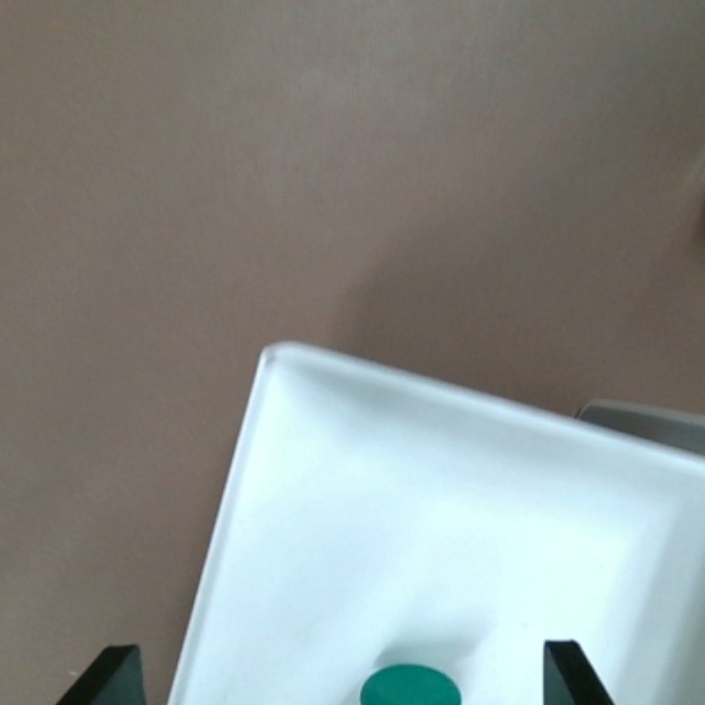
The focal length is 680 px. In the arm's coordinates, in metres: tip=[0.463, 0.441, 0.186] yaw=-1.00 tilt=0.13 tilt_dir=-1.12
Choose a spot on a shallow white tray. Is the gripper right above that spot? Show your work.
Shallow white tray: at (384, 512)
Spot straight below the gripper: (322, 522)
Error right in the image ≈ 0.025 m
Error up in the image ≈ 0.003 m
Image right, in the arm's axes = (cos(yaw), sin(yaw)) = (cos(-1.00), sin(-1.00)) = (0.540, -0.841)
Image up, in the arm's axes = (-sin(yaw), cos(yaw)) = (0.841, 0.540)
Move = error right × image right + error up × image up = 0.025 × (0.540, -0.841) + 0.003 × (0.841, 0.540) = (0.016, -0.019) m
Target = tip + move = (0.463, 0.441) + (0.016, -0.019) = (0.479, 0.422) m
Distance to move = √(0.016² + (-0.019)²) = 0.025 m
Lined up (within 0.02 m)? 0.025 ≥ 0.02, so no
